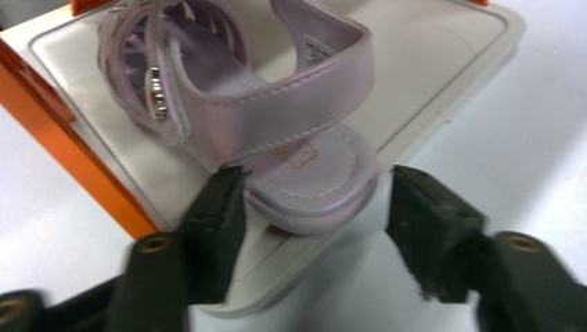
Operator: Estimate the extra distance from the camera to the spot at pixel x=89, y=62 compared with the lilac sandal at pixel x=277, y=112. Use centimeters. Roughly is fine. Write numbers in words.
Robot: thirteen centimetres
Operator: How far is the spot at pixel x=434, y=163 beyond the spot at pixel x=128, y=96 as seen from the camera? Use centimeters. Roughly is fine. Write numbers in words.
Robot: two centimetres
Operator: Could you estimate how far the spot at pixel x=395, y=103 is from the camera? Use centimeters. Roughly is fine. Write numbers in words.
Robot: fifteen centimetres
